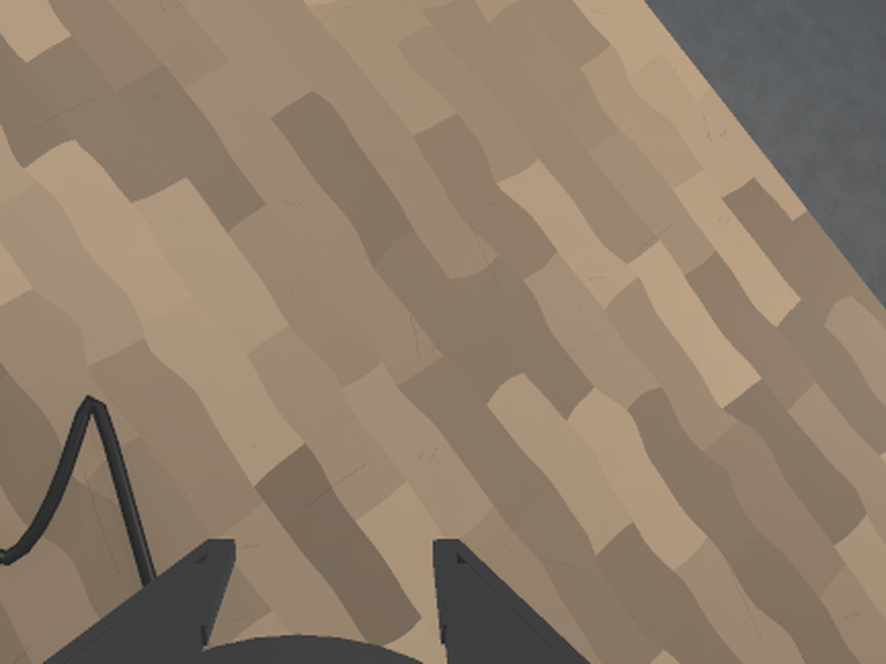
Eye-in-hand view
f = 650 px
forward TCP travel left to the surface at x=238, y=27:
19.0 cm
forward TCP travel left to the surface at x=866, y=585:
11.1 cm
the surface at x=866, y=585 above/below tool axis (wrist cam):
down 10.9 cm
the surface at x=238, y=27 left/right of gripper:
left
